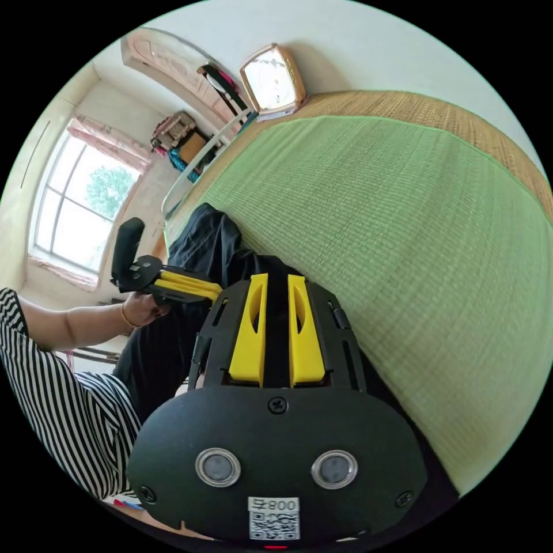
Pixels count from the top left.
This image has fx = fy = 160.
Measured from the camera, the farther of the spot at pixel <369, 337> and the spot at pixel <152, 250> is the spot at pixel <152, 250>.
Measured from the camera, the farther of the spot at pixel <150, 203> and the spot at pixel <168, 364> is the spot at pixel <150, 203>.
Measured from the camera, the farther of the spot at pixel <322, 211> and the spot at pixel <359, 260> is the spot at pixel <322, 211>.
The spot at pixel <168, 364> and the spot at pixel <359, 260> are 0.516 metres apart.
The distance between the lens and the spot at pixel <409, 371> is 0.124 metres.
